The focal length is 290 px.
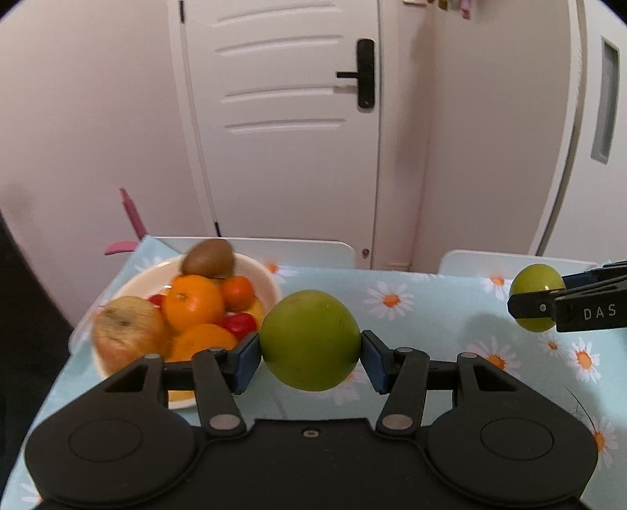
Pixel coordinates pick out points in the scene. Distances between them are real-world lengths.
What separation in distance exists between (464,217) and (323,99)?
0.679 meters

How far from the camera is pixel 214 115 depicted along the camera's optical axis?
1.041 m

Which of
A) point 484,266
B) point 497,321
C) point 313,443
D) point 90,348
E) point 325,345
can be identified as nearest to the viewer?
point 313,443

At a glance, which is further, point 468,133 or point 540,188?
point 468,133

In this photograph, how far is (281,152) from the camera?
3.675 feet

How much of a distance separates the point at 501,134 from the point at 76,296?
1099 millimetres

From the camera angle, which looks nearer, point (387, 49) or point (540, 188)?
point (540, 188)

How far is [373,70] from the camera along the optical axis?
84.7cm

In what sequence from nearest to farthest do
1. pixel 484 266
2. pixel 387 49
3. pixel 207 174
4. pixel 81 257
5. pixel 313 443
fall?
pixel 313 443
pixel 484 266
pixel 81 257
pixel 387 49
pixel 207 174

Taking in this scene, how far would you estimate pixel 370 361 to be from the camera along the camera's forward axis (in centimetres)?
12.3

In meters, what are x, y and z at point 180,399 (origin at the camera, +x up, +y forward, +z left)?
(-0.096, 0.187, 0.098)

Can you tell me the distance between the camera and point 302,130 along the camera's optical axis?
1.049 m

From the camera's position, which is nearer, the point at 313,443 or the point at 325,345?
the point at 313,443

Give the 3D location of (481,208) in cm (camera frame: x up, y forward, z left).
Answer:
(13.8, 55.8, -37.6)

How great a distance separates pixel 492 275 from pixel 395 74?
0.895 meters

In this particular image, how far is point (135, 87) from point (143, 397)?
3.595ft

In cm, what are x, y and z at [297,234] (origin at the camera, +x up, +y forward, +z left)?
(17.4, 136.6, 6.5)

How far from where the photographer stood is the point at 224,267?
0.290 metres

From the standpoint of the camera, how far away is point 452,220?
759 mm

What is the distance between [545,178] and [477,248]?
29.5 centimetres

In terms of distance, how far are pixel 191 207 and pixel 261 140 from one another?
0.445 meters

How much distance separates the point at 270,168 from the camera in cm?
117.2

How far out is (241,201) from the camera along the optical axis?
1.288 metres
